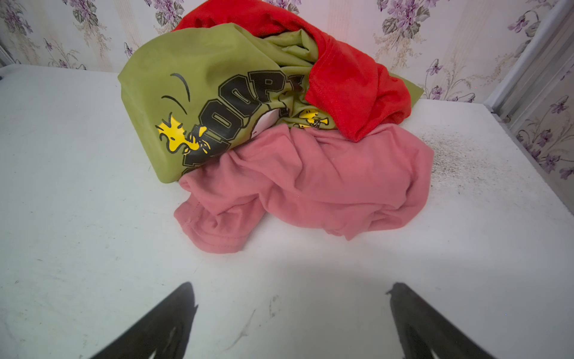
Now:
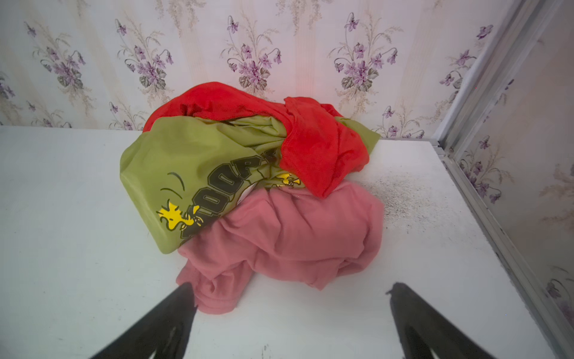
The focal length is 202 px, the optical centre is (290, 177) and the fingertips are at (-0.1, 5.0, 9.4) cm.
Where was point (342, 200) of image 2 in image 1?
[380, 145]
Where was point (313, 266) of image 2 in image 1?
[341, 210]
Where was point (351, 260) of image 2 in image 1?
[388, 212]
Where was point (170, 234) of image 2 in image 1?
[171, 158]
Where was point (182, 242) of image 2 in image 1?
[185, 171]
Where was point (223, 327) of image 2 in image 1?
[225, 269]
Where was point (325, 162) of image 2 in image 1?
[362, 98]
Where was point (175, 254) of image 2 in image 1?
[176, 186]
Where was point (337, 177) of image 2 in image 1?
[374, 119]
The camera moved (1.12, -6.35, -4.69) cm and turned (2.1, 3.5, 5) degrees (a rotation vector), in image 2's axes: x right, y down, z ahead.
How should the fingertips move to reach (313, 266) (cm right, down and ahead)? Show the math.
Same point in image 1: (341, 210)
Lens distortion: small, but non-square pixels can throw off triangulation
Estimated depth ~ 23.1 cm
Right of the camera ~ 2.6 cm
Down from the camera ~ 9.5 cm
Offset = (right, down, depth) - fingertips = (2.6, 9.5, 23.1) - (-0.1, 5.0, 9.4) = (2.7, 4.5, 13.7) cm
Between the fingers? no
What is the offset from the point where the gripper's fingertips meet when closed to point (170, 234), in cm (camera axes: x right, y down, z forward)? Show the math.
Same point in image 1: (171, 158)
Lens distortion: small, but non-square pixels can throw off triangulation
Estimated depth ~ 23.9 cm
Right of the camera ~ -14.3 cm
Down from the camera ~ 6.3 cm
Offset = (right, down, depth) - fingertips = (-14.3, 6.3, 23.9) - (-0.1, 5.0, 9.4) = (-14.2, 1.3, 14.5) cm
Between the fingers? no
